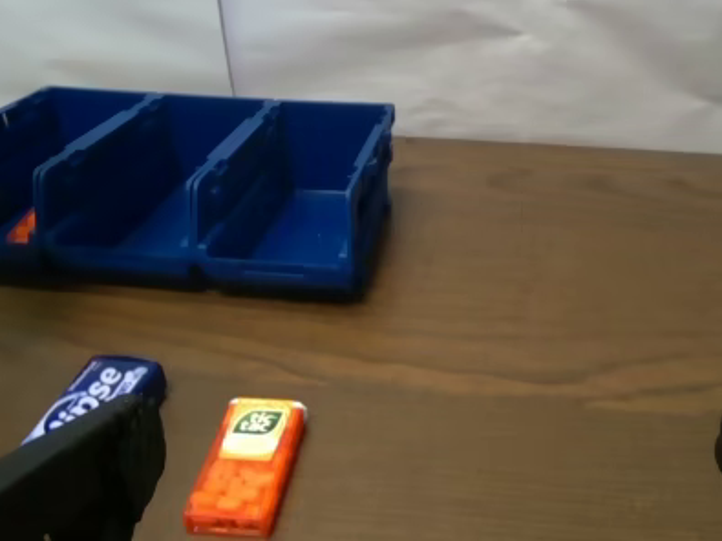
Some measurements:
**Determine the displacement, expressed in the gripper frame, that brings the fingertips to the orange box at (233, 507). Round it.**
left 9 centimeters, down 15 centimeters, forward 9 centimeters

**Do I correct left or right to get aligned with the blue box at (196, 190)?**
left

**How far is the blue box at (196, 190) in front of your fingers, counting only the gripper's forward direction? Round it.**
24 centimeters

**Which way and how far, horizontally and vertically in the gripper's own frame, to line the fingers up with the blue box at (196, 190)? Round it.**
left 15 centimeters, down 8 centimeters

